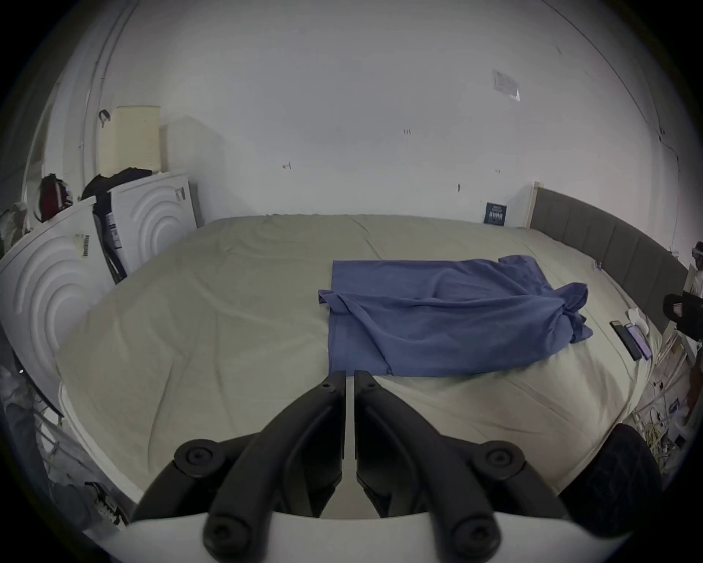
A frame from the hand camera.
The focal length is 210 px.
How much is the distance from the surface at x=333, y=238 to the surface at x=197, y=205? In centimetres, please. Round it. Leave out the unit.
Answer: 104
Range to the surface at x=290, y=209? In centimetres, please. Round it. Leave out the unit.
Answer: 110
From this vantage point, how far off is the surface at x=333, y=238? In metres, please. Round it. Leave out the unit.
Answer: 0.74
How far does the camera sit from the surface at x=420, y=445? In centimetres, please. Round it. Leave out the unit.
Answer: 5
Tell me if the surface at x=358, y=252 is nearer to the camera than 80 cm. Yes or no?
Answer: Yes
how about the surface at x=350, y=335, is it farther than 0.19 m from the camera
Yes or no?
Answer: Yes
